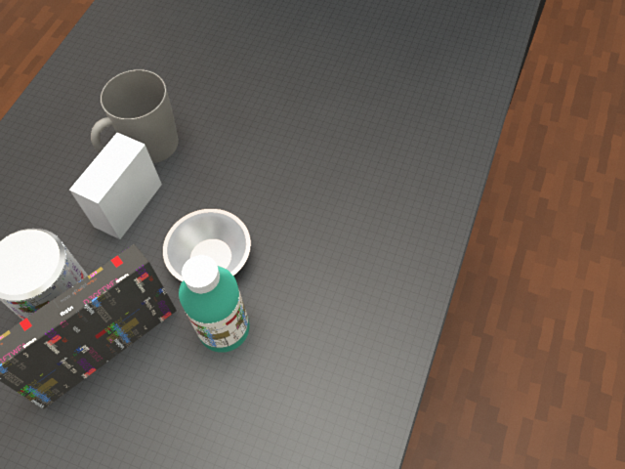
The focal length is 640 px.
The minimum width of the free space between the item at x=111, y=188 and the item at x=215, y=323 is 13.6 cm.
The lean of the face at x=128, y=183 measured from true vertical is 0 degrees.
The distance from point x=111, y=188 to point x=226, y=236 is 13.0 cm.
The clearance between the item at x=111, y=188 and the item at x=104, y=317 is 8.9 cm.
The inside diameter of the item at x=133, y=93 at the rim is 7.0 cm.
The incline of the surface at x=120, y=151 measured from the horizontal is 0 degrees.
